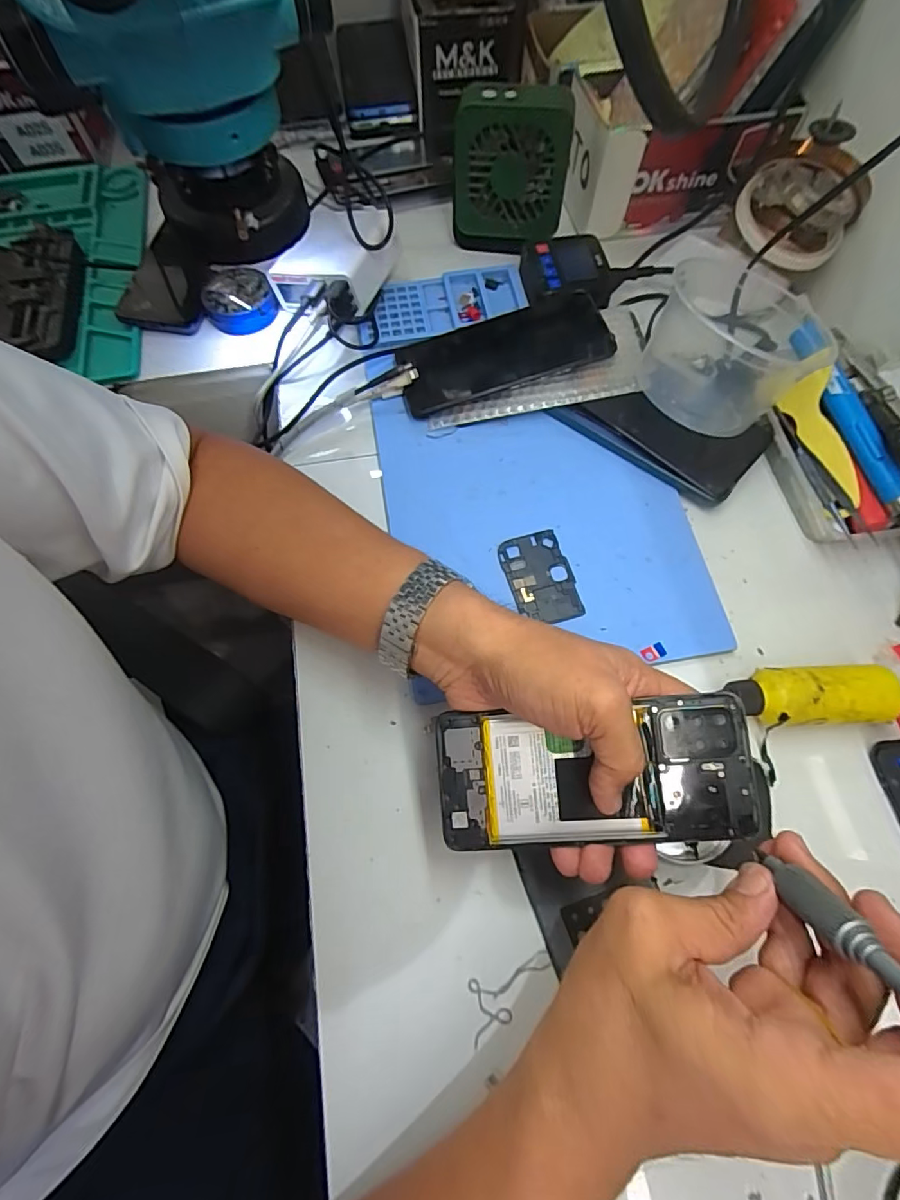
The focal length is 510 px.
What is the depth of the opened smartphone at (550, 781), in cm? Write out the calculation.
Edge pixels: (439, 791), (759, 767)
Real size across the line of sight ≈ 16.6 cm
Size in the image = √((759 − 439)² + (791 − 767)²) = 321 px
Depth = focal length × real size / size in the image = 510 × 16.6 / 321 = 26.4 cm
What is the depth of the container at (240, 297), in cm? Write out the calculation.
Edge pixels: (201, 302), (279, 302)
Real size across the line of sight ≈ 7.0 cm
Size in the image = 279 − 201 = 78 px
Depth = focal length × real size / size in the image = 510 × 7.0 / 78 = 45.8 cm
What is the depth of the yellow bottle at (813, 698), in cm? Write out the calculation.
Edge pixels: (724, 688), (899, 685)
Real size across the line of sight ≈ 11.3 cm
Size in the image = √((899 − 724)² + (688 − 685)²) = 175 px
Depth = focal length × real size / size in the image = 510 × 11.3 / 175 = 32.9 cm
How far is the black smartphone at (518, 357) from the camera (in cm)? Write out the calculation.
Edge pixels: (403, 390), (605, 322)
Real size across the line of sight ≈ 17.2 cm
Size in the image = √((605 − 403)² + (390 − 322)²) = 213 px
Depth = focal length × real size / size in the image = 510 × 17.2 / 213 = 41.2 cm
